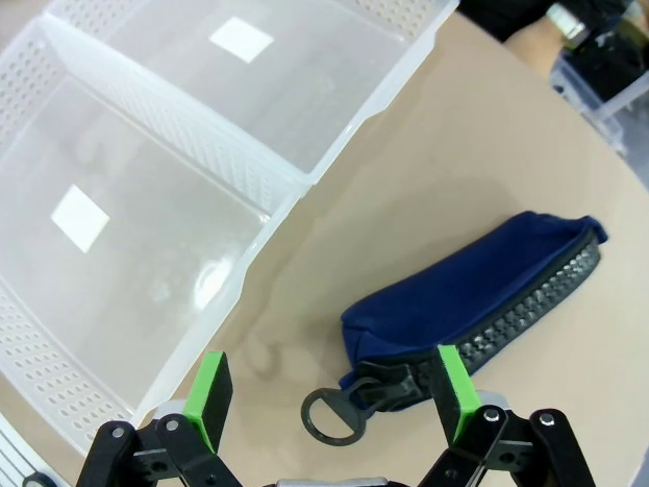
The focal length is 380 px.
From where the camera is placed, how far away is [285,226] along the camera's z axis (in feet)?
0.93

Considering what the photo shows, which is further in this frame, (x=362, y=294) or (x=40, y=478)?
(x=40, y=478)

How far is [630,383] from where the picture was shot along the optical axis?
0.29m

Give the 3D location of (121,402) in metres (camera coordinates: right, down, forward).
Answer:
(-0.157, 0.121, 0.244)

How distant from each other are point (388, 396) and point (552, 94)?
0.36 m

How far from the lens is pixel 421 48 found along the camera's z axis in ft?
0.78

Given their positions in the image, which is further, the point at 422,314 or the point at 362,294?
the point at 362,294

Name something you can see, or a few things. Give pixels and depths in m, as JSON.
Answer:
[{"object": "navy pouch", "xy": [471, 295], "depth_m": 0.230}]

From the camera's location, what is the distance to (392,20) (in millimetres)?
304

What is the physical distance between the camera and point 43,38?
227 mm

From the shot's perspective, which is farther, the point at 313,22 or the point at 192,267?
the point at 313,22

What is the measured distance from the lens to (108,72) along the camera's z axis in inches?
9.11

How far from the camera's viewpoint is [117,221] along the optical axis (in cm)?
26.7

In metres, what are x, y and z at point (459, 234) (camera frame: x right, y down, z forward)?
(0.111, -0.008, 0.297)

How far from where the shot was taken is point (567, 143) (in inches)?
12.94

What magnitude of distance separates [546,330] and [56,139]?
470 millimetres

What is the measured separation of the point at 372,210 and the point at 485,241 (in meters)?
0.09

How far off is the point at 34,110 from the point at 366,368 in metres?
0.36
